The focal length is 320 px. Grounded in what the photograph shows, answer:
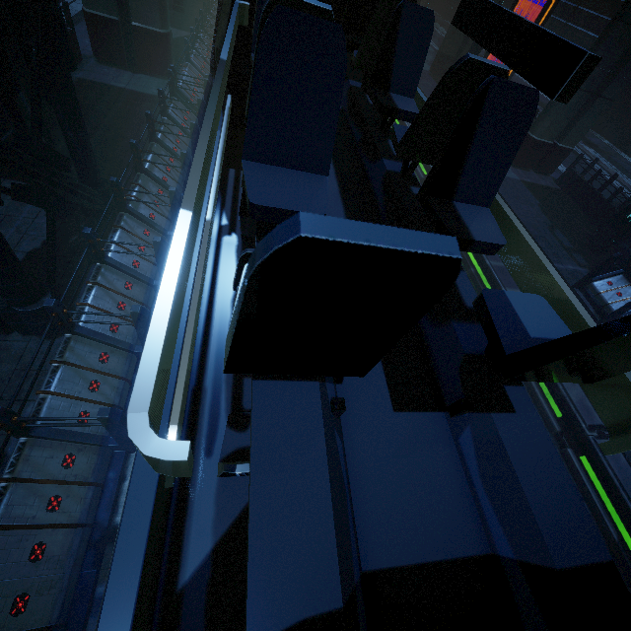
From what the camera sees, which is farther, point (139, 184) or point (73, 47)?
point (73, 47)

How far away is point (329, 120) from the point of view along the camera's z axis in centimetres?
176

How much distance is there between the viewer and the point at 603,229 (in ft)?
33.2

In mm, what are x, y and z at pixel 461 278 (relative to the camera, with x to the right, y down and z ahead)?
(1027, -259, 2213)

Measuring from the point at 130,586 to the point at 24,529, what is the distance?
1.98 metres

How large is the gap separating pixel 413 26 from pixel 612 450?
3.75 meters

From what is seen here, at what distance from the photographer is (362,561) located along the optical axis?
1.22 m

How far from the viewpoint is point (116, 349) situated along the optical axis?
4.12 m

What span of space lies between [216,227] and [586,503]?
855cm

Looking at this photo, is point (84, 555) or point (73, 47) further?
point (73, 47)

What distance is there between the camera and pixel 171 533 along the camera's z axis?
8.03 feet

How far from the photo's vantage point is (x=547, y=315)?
1663mm

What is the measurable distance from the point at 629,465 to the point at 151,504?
838 centimetres

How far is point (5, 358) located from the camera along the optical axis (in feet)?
13.5

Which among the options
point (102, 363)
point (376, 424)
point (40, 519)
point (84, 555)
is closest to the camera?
point (376, 424)

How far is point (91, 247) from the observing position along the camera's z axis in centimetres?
426

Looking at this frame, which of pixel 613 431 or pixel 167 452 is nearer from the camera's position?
pixel 167 452

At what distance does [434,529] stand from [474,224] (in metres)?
1.75

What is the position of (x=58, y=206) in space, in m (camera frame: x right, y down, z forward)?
(-3.49, -1.48, 4.29)

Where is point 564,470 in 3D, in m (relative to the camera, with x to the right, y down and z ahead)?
(1.18, 0.74, 1.50)

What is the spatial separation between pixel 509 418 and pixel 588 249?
40.5 feet

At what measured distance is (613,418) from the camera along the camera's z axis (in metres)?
1.61

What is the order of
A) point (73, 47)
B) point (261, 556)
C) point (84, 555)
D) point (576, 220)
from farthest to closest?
1. point (576, 220)
2. point (73, 47)
3. point (84, 555)
4. point (261, 556)
